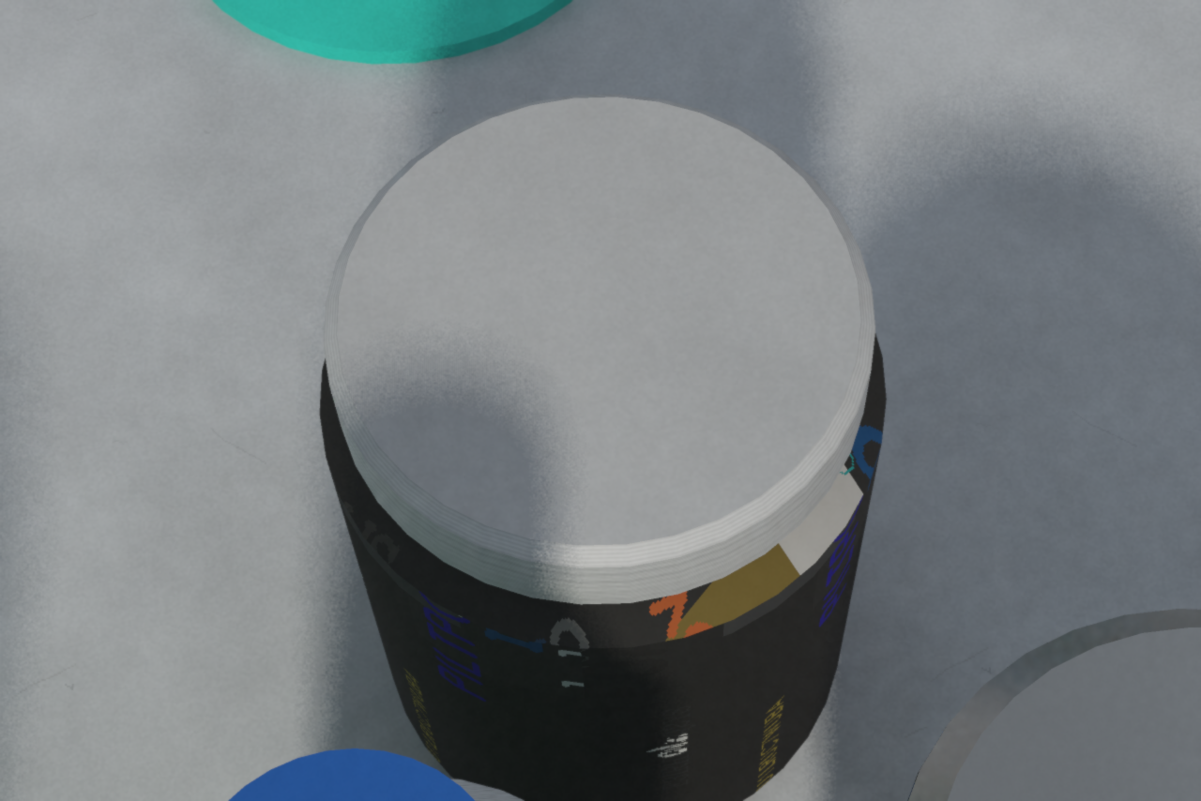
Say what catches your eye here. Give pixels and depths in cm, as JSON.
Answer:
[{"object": "jar", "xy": [605, 446], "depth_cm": 25.8}]

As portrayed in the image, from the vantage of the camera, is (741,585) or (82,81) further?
(82,81)

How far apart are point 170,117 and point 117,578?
0.099 meters

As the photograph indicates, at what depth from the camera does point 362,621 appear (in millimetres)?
363

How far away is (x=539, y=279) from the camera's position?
0.884ft

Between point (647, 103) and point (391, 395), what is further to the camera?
point (647, 103)

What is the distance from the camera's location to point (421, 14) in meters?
0.421

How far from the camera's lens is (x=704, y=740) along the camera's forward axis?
0.997 feet

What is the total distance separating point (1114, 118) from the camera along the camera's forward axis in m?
0.410

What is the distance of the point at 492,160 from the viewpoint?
279 millimetres

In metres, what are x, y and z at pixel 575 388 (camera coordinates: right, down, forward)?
(-0.003, -0.001, 0.262)

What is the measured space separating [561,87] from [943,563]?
0.405 feet

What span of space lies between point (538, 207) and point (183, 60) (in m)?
0.171

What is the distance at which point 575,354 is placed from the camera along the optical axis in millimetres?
264

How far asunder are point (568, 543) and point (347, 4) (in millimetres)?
202

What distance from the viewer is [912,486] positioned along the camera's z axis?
1.222ft

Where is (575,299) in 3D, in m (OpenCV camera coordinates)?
(-0.003, -0.013, 0.268)
